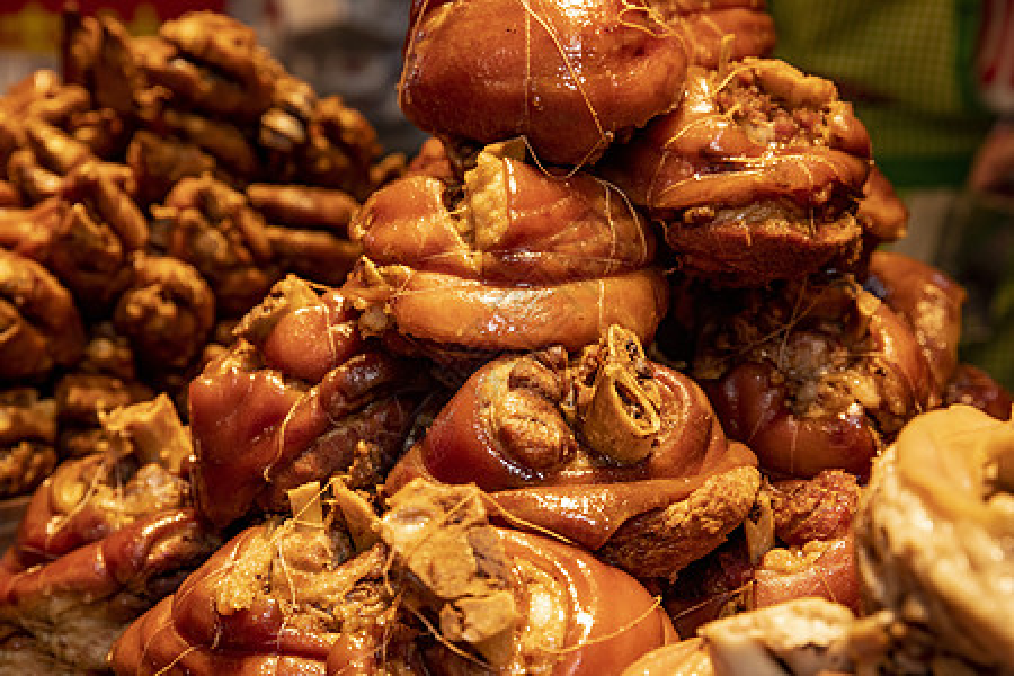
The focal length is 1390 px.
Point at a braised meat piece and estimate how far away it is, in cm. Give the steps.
Pixel: (596, 454)
Opposite edges: (442, 413), (753, 494)
Span in pixels = sqrt((753 - 442)^2 + (494 - 413)^2) = 321 px
True span ≈ 13.5 cm
Distance = focal length * true span / span in pixels = 1390 * 13.5 / 321 = 58.5 cm
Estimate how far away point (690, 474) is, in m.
0.60
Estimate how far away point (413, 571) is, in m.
0.51
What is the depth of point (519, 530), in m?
0.57
